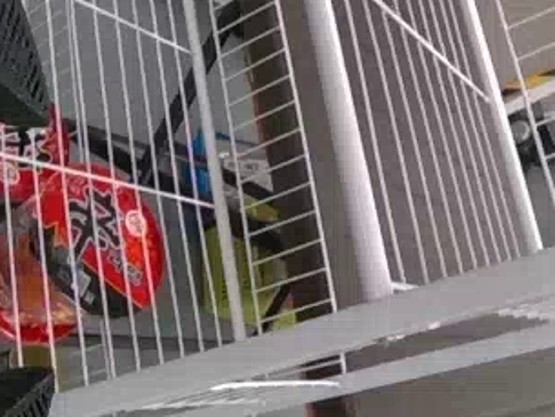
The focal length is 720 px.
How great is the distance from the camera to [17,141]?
0.730 m

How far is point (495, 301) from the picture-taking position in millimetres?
252

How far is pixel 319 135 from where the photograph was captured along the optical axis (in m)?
0.332

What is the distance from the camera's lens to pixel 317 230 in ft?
1.086

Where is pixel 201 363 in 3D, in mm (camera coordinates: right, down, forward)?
(-34, 70, 323)

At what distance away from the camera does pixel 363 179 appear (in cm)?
30.1

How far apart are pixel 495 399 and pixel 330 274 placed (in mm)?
592

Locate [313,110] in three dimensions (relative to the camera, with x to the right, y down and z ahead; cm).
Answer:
(1.7, -4.5, 33.6)

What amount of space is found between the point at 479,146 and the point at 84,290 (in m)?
0.337

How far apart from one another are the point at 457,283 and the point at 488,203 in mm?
205

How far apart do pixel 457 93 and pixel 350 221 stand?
20.8 centimetres

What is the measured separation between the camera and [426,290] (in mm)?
266

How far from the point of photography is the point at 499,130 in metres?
0.523

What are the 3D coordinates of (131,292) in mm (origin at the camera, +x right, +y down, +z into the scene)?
(-127, 74, 636)

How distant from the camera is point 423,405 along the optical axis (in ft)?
2.222

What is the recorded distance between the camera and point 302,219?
0.342m
